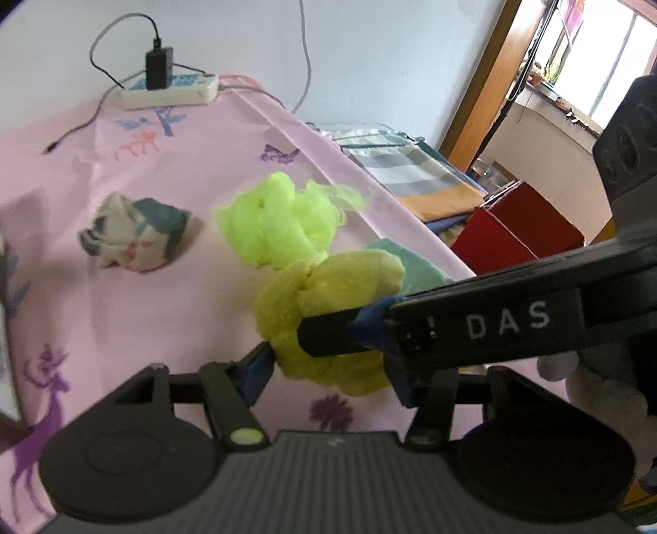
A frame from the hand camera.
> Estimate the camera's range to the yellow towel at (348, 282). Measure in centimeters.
It's about 13.6 cm away.
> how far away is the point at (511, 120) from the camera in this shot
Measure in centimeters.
Roughly 186.0 cm from the viewpoint.
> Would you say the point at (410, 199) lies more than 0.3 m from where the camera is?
yep
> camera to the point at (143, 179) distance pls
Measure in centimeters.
Estimated at 26.2 cm.
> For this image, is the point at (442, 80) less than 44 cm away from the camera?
nope
